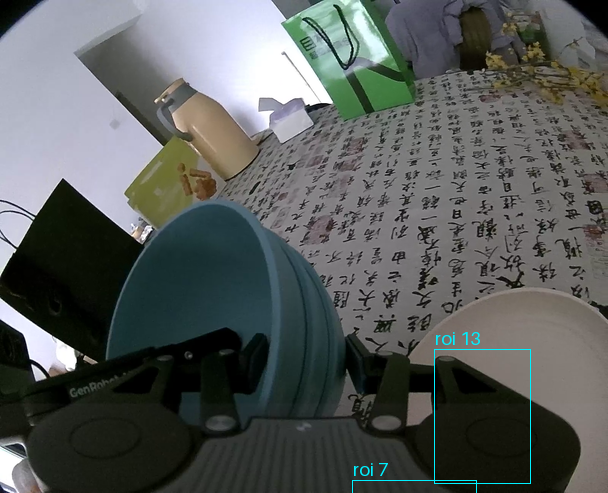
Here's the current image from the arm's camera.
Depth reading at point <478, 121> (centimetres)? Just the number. 34.2
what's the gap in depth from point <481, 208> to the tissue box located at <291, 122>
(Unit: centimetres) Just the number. 37.5
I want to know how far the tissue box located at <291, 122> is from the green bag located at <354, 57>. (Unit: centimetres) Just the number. 25.0
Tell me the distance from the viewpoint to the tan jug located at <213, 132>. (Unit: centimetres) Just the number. 64.0
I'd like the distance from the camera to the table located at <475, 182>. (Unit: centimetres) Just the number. 29.0
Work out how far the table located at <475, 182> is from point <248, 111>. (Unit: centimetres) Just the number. 354.2
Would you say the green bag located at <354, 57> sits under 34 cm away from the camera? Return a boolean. False
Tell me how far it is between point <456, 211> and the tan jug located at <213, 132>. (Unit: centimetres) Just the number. 61.6
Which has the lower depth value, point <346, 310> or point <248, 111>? point <346, 310>
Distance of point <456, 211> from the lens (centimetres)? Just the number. 28.5
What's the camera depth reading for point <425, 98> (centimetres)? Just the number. 46.3
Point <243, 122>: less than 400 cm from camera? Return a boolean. True
